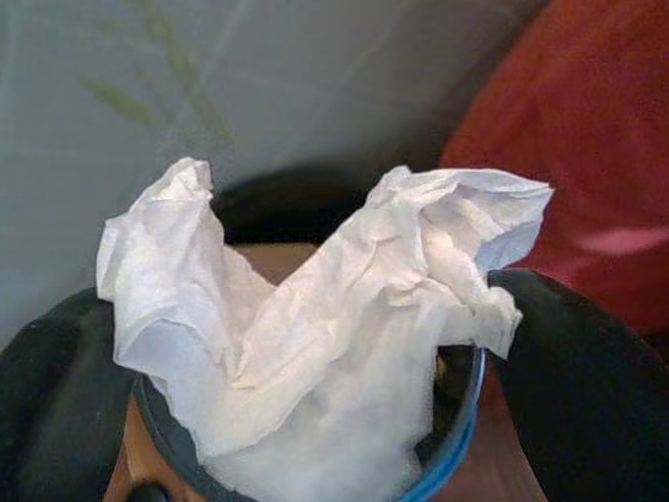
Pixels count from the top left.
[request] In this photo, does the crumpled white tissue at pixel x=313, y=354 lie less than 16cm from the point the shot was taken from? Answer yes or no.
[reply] Yes.
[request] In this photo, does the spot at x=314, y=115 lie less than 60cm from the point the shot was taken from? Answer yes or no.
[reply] Yes.
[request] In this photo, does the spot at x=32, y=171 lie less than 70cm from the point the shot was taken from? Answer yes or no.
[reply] Yes.
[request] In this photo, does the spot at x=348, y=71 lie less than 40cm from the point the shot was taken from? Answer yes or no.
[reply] Yes.
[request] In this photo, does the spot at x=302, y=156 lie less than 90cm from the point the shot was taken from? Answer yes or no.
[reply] Yes.
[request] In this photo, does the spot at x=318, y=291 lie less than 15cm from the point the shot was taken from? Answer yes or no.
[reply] Yes.
